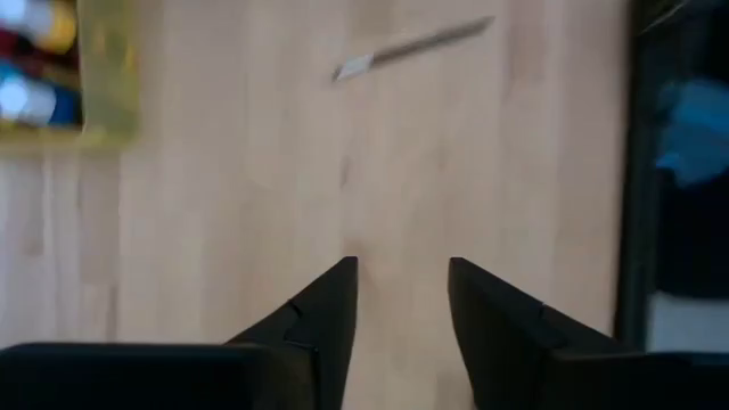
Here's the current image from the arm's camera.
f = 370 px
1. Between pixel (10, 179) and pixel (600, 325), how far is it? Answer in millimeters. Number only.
611
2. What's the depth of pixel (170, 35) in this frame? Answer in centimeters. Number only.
36.6
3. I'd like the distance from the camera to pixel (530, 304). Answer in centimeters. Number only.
7.4
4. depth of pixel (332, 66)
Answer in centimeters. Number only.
34.1
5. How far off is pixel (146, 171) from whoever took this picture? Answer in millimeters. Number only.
374
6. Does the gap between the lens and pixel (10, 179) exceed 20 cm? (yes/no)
yes
